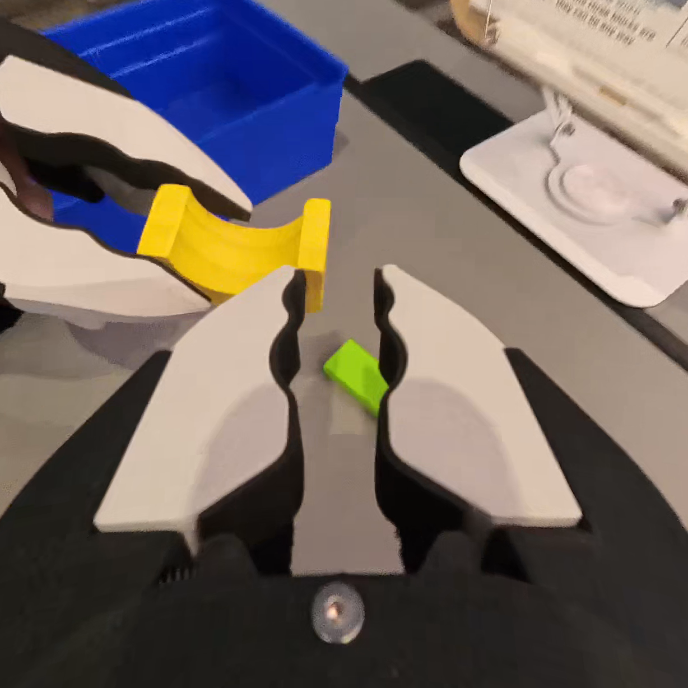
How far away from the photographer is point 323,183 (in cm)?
43.1

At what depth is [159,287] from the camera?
13.9cm

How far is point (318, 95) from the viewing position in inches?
13.69

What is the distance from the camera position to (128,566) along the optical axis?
62 mm

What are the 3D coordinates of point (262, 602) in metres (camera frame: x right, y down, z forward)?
(-0.009, 0.029, 0.055)

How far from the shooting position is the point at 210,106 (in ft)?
1.565

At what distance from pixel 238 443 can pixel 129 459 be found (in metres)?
0.017

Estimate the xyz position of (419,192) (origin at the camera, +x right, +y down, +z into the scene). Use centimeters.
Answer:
(7.3, -15.1, 42.7)

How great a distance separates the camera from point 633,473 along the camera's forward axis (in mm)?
73

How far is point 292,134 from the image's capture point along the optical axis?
1.201 feet

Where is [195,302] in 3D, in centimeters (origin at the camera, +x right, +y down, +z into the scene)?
(-4.9, -1.5, 14.6)

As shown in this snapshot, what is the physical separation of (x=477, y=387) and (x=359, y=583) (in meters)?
0.044

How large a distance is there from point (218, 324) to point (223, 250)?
0.205ft

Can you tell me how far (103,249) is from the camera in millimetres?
135

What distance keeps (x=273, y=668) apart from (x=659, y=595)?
4.7cm

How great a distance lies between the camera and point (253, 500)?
71 mm
